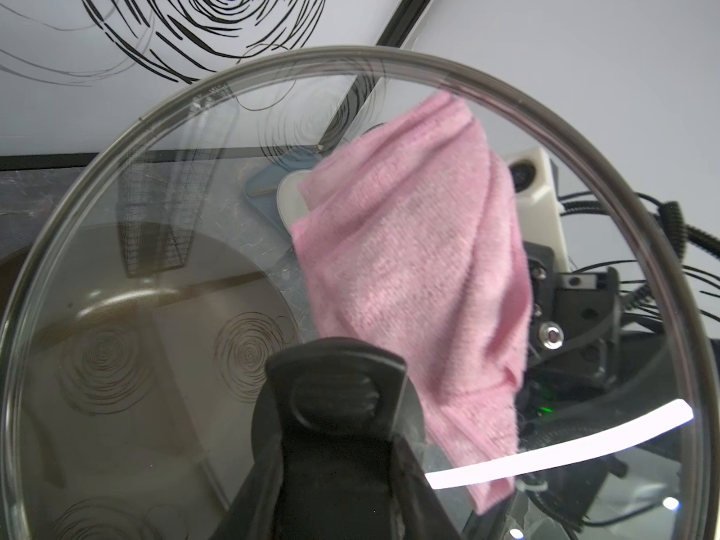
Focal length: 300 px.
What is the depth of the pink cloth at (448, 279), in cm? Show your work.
Actual size ≈ 10.9 cm
Edges: (313, 316), (526, 259)
Size in the image = √((526 - 313)² + (316 - 259)²) = 220 px
Distance = focal length · actual size / size in the image = 300 · 10.9 / 220 = 14.9 cm
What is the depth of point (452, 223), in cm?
14.0
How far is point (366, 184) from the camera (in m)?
0.151
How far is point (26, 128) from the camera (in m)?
0.379
